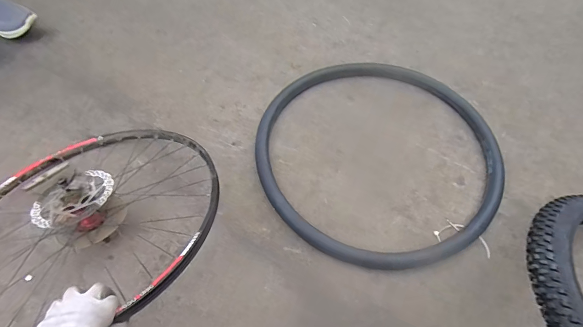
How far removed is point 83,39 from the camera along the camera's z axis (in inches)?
45.28

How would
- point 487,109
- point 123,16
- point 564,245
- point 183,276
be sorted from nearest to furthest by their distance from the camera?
point 564,245, point 183,276, point 487,109, point 123,16

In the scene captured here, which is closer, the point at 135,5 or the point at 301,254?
the point at 301,254

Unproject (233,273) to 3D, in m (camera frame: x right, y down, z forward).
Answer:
(-0.130, 0.247, 0.772)

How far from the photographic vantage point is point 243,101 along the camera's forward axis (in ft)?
3.415

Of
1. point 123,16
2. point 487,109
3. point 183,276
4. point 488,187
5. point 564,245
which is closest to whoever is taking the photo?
point 564,245

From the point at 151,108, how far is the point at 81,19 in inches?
18.57

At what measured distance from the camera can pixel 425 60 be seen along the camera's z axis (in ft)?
3.665

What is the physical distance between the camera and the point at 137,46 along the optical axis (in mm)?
1137

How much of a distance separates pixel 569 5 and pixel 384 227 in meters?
1.171

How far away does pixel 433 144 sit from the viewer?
0.970m

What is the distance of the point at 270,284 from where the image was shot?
765 mm

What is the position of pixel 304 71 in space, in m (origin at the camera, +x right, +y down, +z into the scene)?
(0.041, -0.301, 1.118)

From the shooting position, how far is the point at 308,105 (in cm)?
103.5

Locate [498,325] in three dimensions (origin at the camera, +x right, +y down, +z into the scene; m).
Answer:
(0.443, 0.349, 0.737)

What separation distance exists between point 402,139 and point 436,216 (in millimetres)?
239

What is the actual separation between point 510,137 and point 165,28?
115.8 cm

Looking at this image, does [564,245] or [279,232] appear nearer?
[564,245]

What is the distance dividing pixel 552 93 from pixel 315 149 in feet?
2.602

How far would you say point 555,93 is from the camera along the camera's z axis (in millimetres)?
1085

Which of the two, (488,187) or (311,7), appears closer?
(488,187)

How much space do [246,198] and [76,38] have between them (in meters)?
0.841

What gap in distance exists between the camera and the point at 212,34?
1.190 metres
